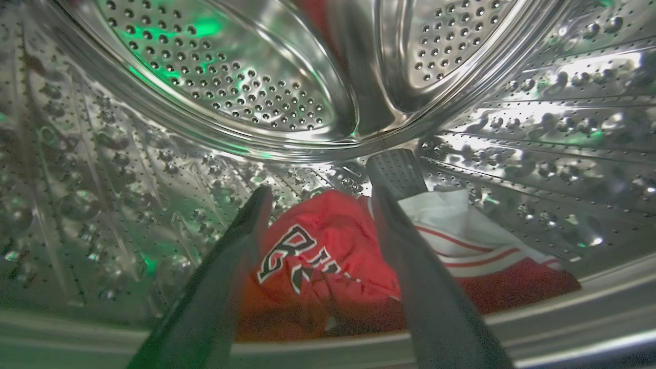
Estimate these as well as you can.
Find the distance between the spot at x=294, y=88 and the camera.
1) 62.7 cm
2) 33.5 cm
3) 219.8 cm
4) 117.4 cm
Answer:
2) 33.5 cm
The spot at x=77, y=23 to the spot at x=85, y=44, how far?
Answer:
2.0 cm
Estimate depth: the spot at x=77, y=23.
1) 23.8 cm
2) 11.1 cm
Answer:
1) 23.8 cm
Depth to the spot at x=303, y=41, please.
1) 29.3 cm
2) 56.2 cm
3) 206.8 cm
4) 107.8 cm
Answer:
1) 29.3 cm
